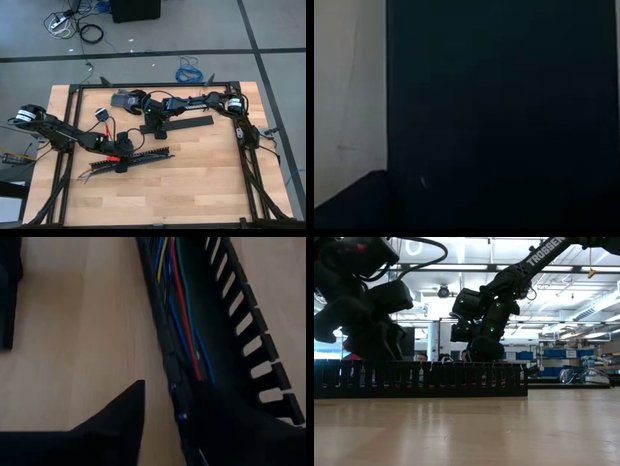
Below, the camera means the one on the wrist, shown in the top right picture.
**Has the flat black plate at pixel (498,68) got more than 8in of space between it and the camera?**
no

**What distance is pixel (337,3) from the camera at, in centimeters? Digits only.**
9.9

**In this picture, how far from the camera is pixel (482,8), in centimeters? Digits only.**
9.4

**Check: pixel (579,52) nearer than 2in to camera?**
no

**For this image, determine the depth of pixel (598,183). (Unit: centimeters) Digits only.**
9.5

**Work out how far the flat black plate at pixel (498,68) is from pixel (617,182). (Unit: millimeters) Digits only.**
32

